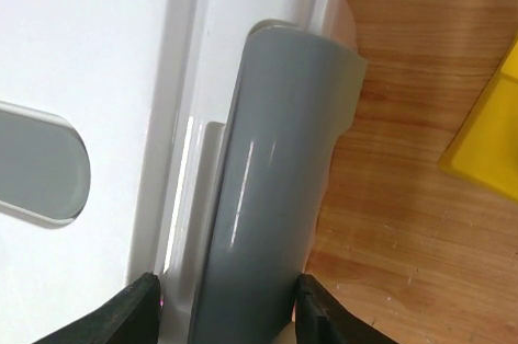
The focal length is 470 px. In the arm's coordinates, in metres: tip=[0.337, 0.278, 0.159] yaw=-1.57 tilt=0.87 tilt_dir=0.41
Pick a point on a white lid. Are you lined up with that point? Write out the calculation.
White lid: pixel (101, 45)
Going straight down, the gripper lands at: (228, 285)
Offset right in the image ≈ -0.031 m
Offset up in the image ≈ 0.072 m
Image right, in the arm's axes = (cos(yaw), sin(yaw)) = (cos(-1.57), sin(-1.57)) = (0.001, -1.000)
Image up, in the arm's axes = (-sin(yaw), cos(yaw)) = (1.000, 0.001)
Move = offset right · image right + offset up · image up = -0.031 · (0.001, -1.000) + 0.072 · (1.000, 0.001) = (0.072, 0.031) m
Goal = tip + move = (0.337, 0.278) + (0.072, 0.031) = (0.409, 0.309) m
Length of the move = √(0.072² + 0.031²) = 0.078 m
Lined up (within 0.02 m)? 0.078 ≥ 0.02, so no
